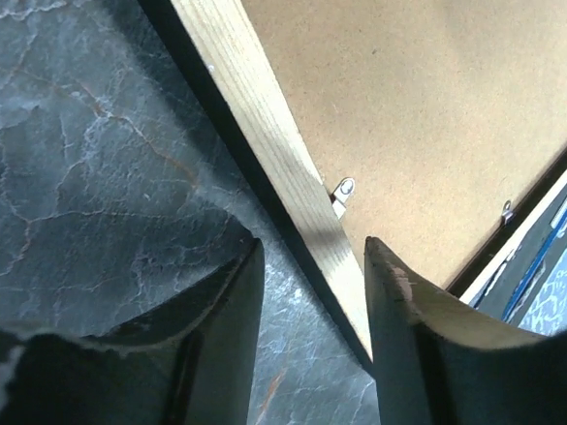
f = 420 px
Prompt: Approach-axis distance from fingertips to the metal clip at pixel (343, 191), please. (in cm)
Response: 1.9

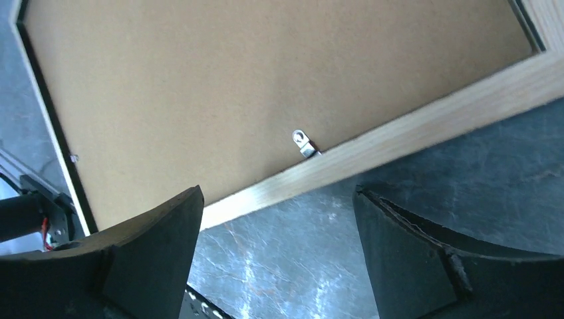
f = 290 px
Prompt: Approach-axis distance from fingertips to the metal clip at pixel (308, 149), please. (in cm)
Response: 2.6

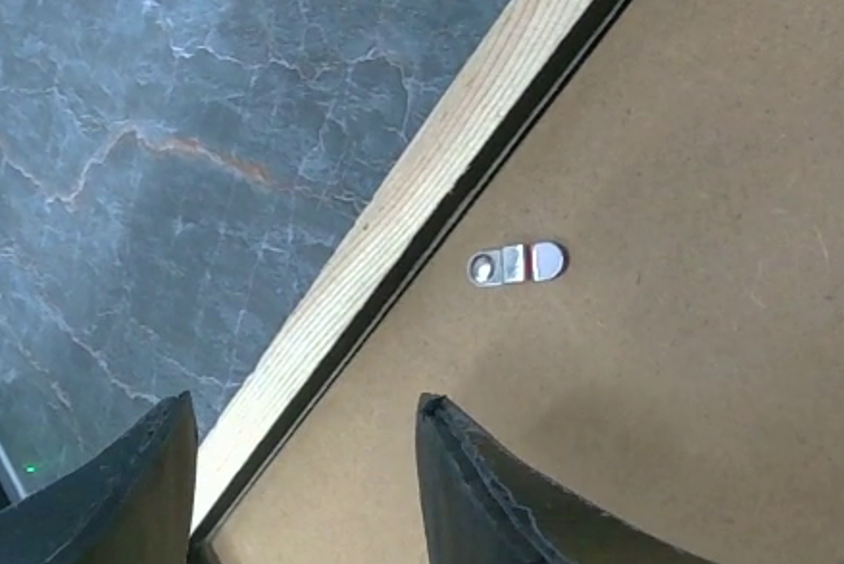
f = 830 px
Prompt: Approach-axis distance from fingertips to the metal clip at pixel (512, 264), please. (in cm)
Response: 3.7

